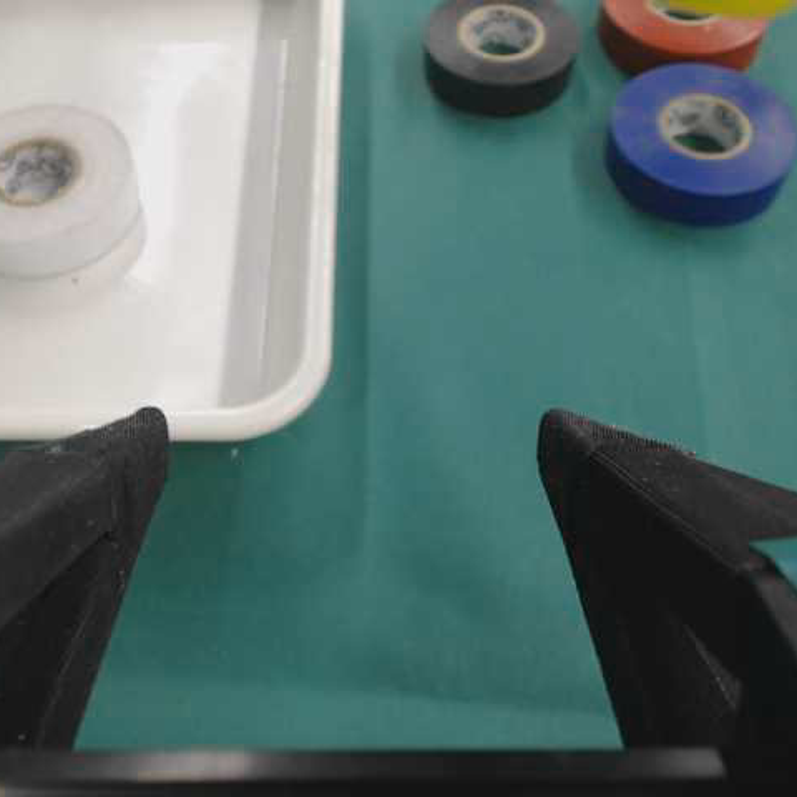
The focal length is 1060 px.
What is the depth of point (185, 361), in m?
0.39
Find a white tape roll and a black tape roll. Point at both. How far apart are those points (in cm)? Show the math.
White tape roll: pixel (39, 195), depth ≈ 41.8 cm
Black tape roll: pixel (500, 58), depth ≈ 45.0 cm
Gap in the image plane ≈ 19.8 cm
Depth gap = 45.0 - 41.8 = 3.2 cm
Total distance = √(gap in the image plane² + depth gap²) = √(19.8² + 3.2²) = 20.1 cm
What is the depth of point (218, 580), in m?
0.34
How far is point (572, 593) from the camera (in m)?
0.34
